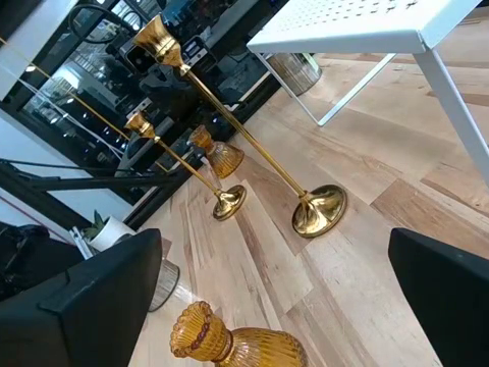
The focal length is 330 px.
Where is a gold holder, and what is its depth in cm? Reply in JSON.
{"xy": [320, 209], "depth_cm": 34.9}
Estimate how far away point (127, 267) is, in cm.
8.2
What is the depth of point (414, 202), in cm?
28.5
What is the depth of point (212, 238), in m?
0.50
